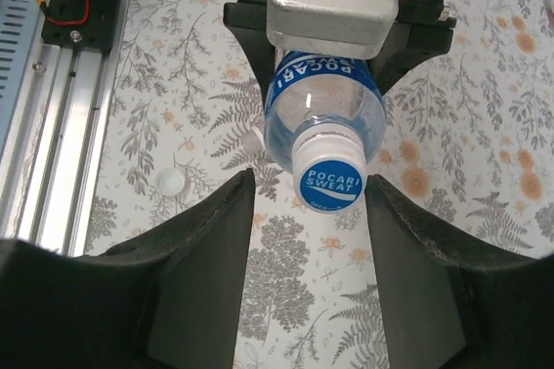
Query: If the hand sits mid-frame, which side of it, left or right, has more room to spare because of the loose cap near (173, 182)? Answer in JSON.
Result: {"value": "right"}
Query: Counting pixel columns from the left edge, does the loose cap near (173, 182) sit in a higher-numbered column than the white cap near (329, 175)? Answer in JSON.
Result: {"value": "no"}
